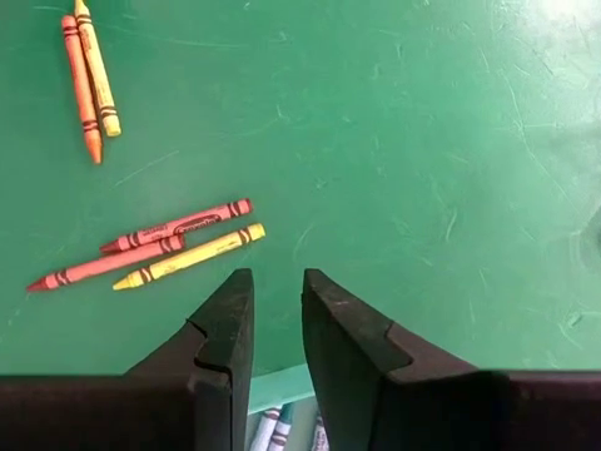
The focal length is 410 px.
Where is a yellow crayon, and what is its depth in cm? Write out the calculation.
Position in the image: (233, 239)
Edge pixels: (114, 287), (263, 228)
Size in pixels = sqrt((263 - 114)**2 + (287 - 228)**2) = 160 px
Physical size ~ 9.1 cm
Distance = focal length * physical size / size in pixels = 410 * 9.1 / 160 = 23.3 cm
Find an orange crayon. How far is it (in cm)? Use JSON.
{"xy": [69, 23], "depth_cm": 24.4}
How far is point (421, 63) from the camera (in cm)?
26.6
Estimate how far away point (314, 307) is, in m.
0.09
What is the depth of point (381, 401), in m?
0.06
